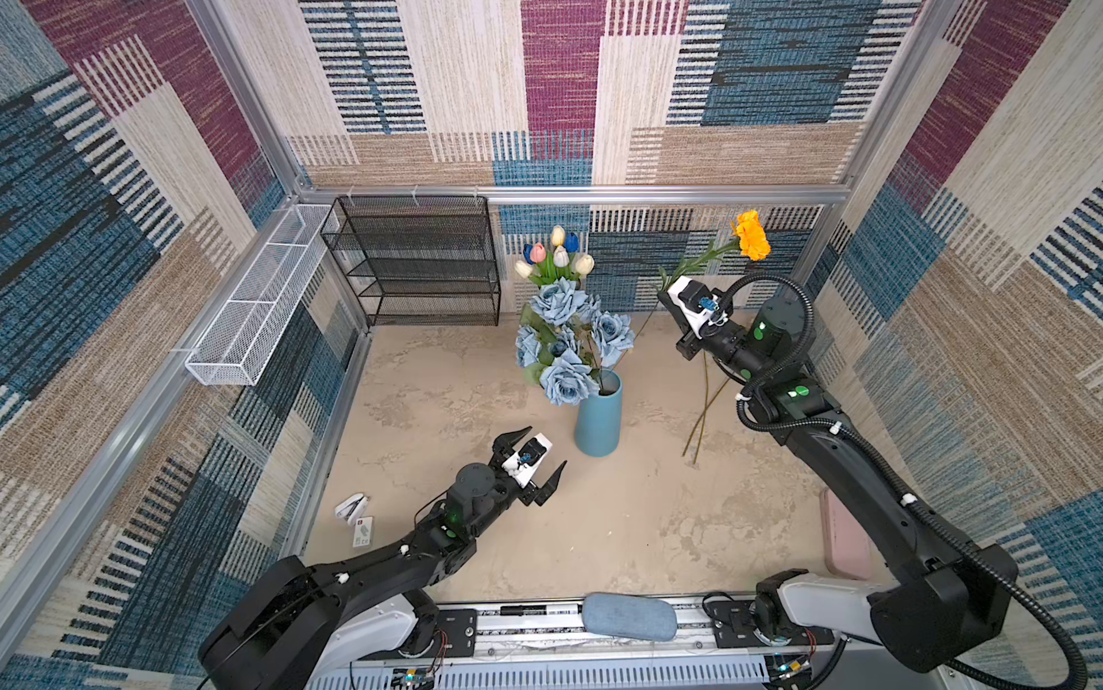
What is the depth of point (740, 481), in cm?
92.8
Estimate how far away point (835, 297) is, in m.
1.051
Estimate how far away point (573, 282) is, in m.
0.722
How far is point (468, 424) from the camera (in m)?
1.017
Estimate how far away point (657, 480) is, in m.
0.941
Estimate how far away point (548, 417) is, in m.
1.021
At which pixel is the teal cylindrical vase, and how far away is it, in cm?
(598, 416), 85.5 cm
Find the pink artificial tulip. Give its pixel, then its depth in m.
(537, 254), 0.932 m
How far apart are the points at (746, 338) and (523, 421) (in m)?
0.599
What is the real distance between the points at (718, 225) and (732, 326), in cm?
56.6
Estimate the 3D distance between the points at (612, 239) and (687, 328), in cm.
52.8
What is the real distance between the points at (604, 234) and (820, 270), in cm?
56.4
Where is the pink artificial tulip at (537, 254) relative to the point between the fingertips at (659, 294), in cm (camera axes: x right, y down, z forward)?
-20.5, -12.0, 23.4
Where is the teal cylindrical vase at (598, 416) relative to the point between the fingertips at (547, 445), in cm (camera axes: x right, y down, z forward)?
10.0, -4.8, 4.3
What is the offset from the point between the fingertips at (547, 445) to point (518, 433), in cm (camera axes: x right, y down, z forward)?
-5.1, -2.8, -3.1
